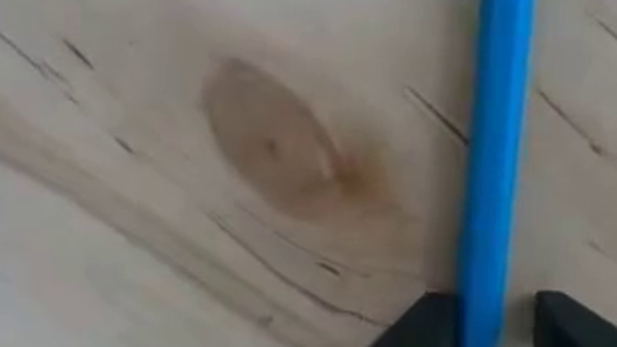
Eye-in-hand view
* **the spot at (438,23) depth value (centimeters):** 9.1
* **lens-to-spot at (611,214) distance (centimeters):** 8.9
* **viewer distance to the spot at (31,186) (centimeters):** 11.5
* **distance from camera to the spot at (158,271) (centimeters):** 11.2
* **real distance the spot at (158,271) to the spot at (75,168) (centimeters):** 2.0
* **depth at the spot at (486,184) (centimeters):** 8.9
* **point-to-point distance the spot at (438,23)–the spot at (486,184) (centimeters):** 2.4
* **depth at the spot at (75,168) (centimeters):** 11.2
